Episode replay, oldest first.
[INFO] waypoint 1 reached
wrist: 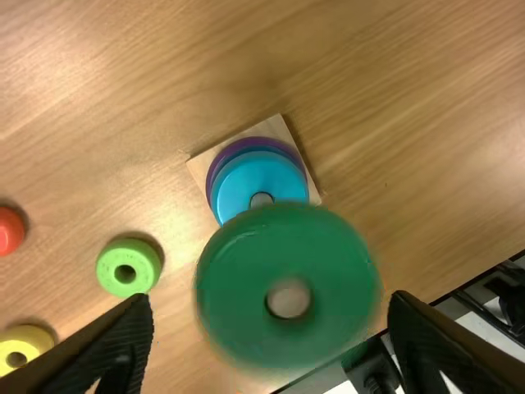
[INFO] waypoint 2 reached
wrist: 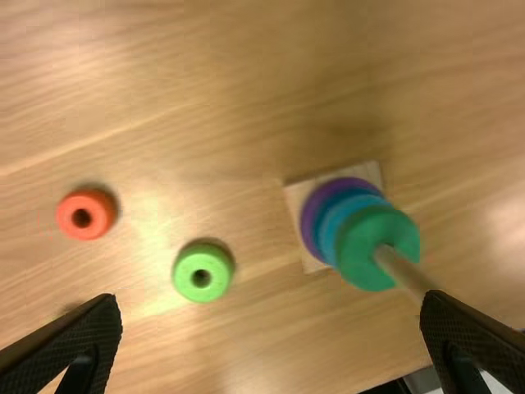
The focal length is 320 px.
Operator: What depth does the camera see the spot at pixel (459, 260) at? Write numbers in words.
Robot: thirteen inches
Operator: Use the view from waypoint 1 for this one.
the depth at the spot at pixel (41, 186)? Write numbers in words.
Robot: ten inches
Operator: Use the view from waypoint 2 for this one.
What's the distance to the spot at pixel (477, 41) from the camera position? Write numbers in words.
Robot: eleven inches
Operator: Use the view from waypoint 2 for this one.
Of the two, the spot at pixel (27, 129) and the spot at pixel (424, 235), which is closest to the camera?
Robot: the spot at pixel (27, 129)
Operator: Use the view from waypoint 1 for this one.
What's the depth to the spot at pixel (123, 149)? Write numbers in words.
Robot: ten inches
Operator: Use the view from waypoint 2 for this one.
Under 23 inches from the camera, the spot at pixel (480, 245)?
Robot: yes
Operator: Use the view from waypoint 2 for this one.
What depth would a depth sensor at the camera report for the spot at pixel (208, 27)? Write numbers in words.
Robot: ten inches
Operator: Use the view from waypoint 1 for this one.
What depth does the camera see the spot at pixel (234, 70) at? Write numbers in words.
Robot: ten inches
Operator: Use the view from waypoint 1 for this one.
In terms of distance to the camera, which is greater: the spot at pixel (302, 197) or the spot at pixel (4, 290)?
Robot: the spot at pixel (4, 290)
